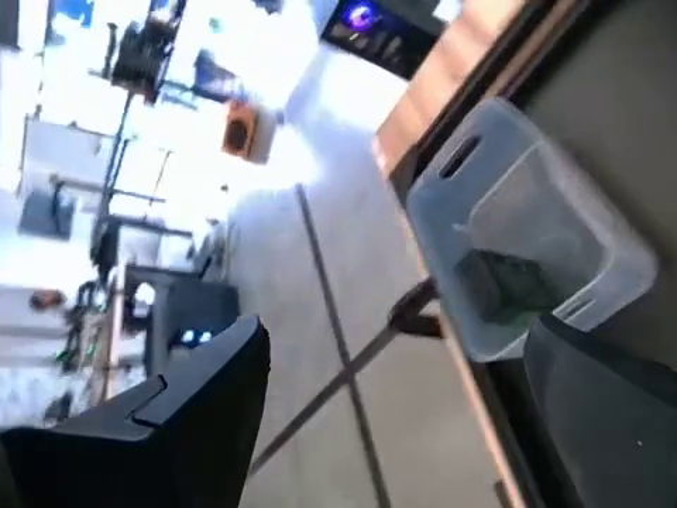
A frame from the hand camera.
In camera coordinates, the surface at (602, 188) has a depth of 375mm.
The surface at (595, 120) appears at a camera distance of 390mm.
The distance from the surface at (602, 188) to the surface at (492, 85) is 177mm.
